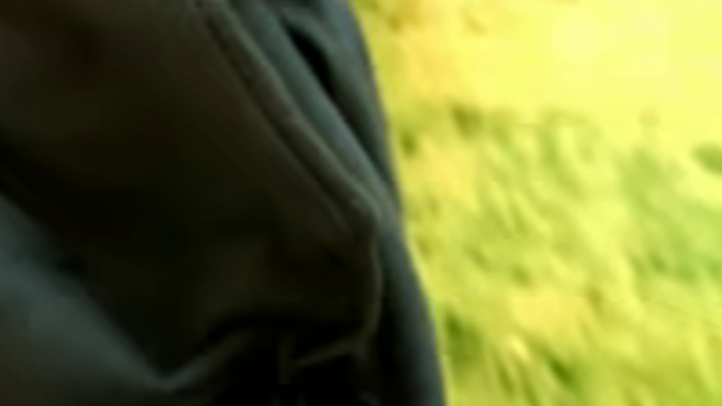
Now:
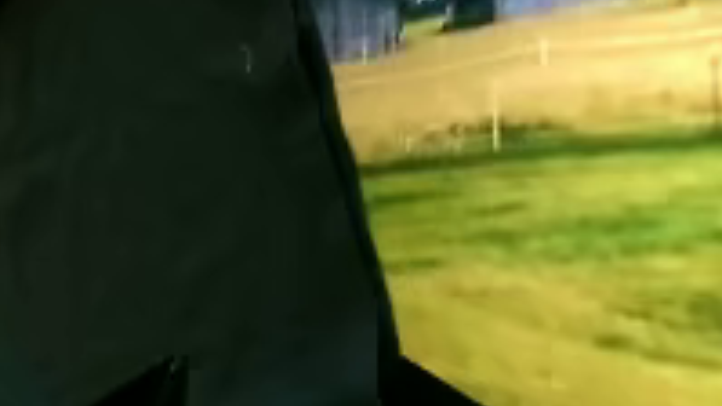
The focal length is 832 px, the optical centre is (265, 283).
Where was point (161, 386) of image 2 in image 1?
on the gripper
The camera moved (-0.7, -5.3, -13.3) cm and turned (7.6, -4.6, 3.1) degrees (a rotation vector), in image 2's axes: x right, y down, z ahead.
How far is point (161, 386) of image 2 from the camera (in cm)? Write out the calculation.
Match in image 1: it moves with the camera, so can't triangulate
Depth ≈ 14.7 cm
